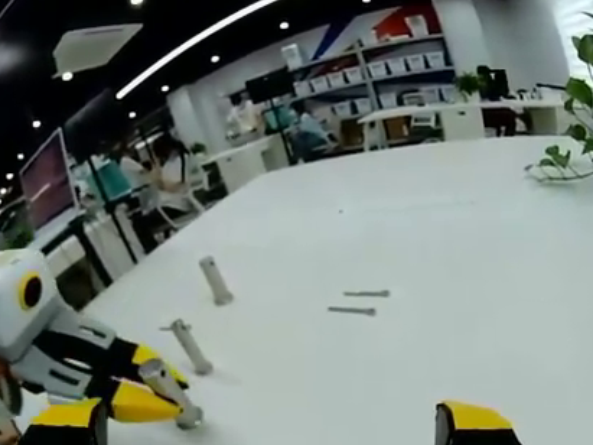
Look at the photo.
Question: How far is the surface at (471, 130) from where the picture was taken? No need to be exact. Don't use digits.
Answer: two hundred forty-two centimetres

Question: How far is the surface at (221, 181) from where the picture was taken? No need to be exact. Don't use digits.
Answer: three hundred eighty-seven centimetres

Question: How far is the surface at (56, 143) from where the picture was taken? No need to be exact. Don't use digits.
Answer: sixty centimetres

